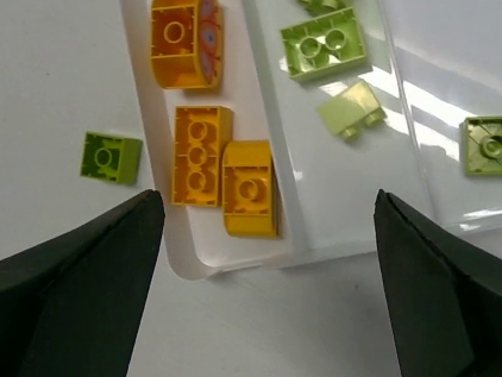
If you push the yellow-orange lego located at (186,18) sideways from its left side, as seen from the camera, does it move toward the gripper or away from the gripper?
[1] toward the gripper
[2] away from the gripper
[1]
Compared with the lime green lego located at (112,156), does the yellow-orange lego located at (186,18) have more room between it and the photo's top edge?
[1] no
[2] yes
[1]
